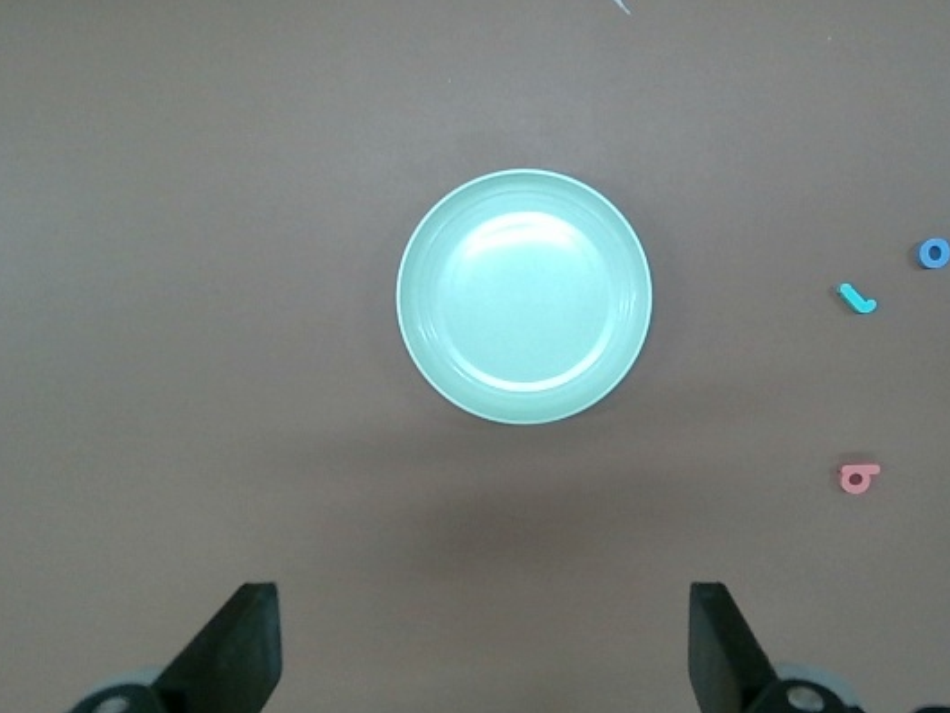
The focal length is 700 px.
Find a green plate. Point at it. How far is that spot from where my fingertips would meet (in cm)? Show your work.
Where the fingertips would meet: pixel (486, 598), depth ≈ 16.4 cm
Green plate: pixel (521, 281), depth ≈ 55.7 cm
Forward = object depth - fingertip depth = 55.7 - 16.4 = 39.3 cm
Right of the fingertips ≈ 0.4 cm
Down from the fingertips ≈ -10.5 cm
Distance = sqrt(forward^2 + right^2 + down^2) = sqrt(39.3^2 + 0.4^2 + (-10.5)^2) = 40.7 cm
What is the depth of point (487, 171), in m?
0.55
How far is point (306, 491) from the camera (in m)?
0.58
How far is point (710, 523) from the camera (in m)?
0.58
